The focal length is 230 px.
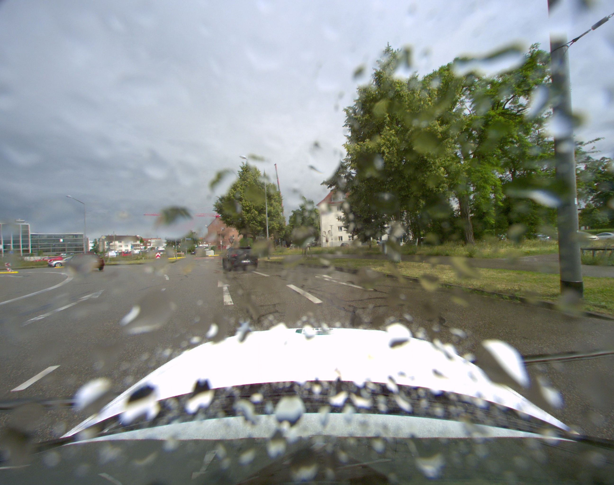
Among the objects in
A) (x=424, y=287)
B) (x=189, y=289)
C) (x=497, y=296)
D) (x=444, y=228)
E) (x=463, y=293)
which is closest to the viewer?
(x=497, y=296)

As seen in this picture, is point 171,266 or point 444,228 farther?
point 171,266

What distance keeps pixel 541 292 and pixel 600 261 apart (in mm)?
8283

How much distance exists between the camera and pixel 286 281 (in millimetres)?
9387

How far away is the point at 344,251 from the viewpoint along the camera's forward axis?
26.6 meters

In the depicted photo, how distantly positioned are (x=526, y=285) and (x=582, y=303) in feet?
5.94

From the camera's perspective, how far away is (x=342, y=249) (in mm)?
31216

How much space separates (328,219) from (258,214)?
35.7 meters

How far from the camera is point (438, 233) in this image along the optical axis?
2758 cm

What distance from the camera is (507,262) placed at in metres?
12.1

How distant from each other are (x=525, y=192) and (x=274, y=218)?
82.1 feet

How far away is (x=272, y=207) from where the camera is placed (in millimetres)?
27263

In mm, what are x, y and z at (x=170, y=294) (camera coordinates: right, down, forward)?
(-4760, 1772, 7790)

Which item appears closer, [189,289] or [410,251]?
[189,289]

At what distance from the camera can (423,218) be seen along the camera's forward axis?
2510 cm

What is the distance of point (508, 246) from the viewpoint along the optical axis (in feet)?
55.4

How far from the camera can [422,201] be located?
410 inches

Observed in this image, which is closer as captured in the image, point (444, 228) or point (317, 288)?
point (317, 288)

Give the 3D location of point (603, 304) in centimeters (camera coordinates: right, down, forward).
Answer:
(582, 125, 458)

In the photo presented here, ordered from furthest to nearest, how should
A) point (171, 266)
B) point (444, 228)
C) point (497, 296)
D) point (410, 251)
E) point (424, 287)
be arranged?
1. point (171, 266)
2. point (444, 228)
3. point (410, 251)
4. point (424, 287)
5. point (497, 296)

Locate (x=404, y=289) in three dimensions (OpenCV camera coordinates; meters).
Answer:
(2.84, 1.46, 7.01)

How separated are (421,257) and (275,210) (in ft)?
55.9

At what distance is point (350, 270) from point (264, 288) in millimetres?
5879
